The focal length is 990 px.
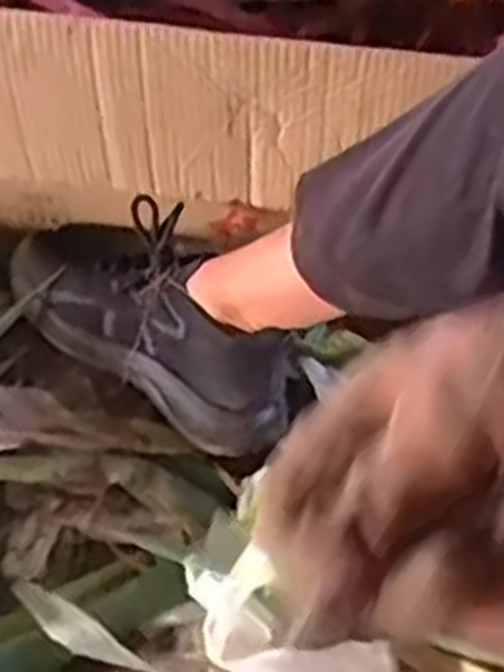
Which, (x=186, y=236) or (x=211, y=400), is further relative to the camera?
(x=186, y=236)

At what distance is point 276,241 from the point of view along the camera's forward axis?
2.189ft

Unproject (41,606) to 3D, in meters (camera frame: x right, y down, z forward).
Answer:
(-0.137, 0.177, 0.668)

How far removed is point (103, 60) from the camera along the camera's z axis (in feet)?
2.084

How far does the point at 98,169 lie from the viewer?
0.704m

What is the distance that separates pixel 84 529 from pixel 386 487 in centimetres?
50.5

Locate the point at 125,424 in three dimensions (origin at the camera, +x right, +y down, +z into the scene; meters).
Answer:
(-0.096, 0.067, 0.770)

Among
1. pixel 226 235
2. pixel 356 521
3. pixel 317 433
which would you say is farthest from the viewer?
pixel 226 235

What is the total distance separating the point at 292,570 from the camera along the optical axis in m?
0.240

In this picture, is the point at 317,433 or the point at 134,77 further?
the point at 134,77

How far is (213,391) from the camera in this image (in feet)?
2.327

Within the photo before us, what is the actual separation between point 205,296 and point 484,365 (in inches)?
18.61

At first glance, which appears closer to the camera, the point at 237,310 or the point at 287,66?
the point at 287,66

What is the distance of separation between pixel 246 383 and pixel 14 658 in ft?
0.768

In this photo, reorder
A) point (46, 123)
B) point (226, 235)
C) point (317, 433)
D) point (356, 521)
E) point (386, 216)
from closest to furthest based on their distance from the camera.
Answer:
point (356, 521) → point (317, 433) → point (386, 216) → point (46, 123) → point (226, 235)

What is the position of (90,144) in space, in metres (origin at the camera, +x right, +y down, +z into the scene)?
(-0.111, -0.133, 0.687)

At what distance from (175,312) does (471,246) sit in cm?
23.9

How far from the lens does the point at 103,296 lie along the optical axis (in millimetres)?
747

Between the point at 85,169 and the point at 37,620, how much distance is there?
0.307m

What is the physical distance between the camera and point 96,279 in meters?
0.751

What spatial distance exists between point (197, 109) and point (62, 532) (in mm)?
313

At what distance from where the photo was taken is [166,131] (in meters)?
0.667

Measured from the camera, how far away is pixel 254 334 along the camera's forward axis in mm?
701
